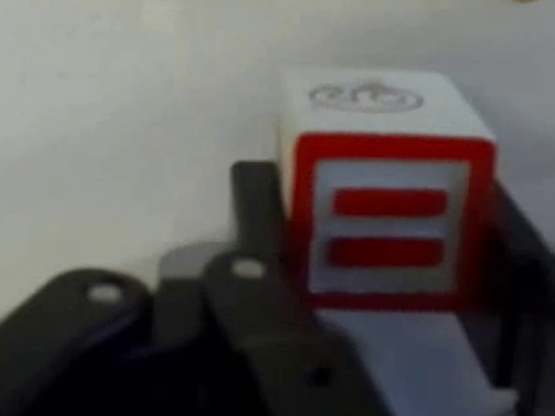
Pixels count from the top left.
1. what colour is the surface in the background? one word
white
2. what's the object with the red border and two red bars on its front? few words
a toy block
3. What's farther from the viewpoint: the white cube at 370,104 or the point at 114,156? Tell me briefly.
Looks like the point at 114,156.
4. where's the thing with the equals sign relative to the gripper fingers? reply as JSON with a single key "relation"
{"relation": "between the gripper fingers"}
